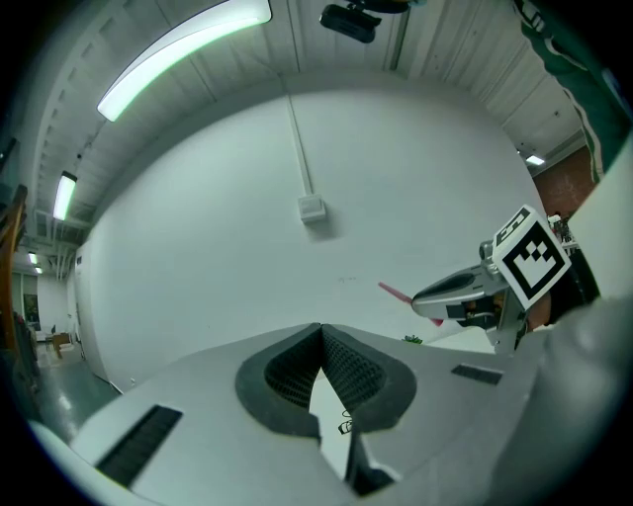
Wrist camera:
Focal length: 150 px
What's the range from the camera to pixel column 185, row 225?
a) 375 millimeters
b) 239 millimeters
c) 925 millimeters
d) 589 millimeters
d
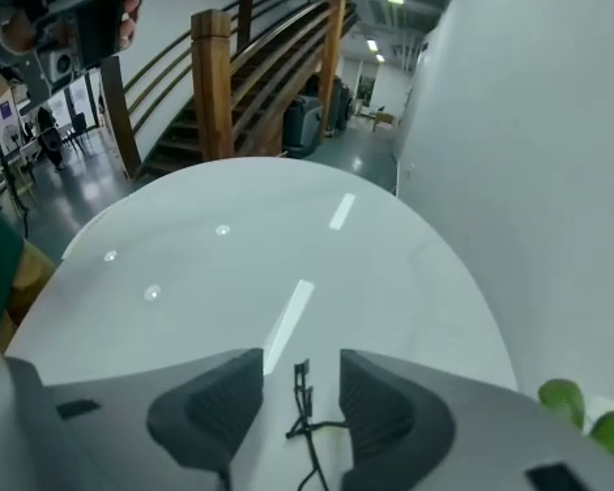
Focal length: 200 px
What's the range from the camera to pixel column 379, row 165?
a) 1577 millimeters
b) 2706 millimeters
b
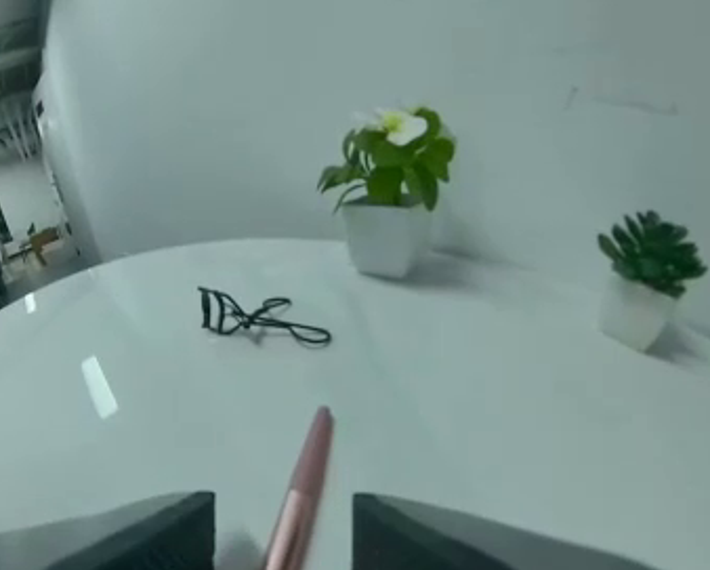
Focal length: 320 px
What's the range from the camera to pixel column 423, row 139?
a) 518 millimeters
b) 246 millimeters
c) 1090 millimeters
b
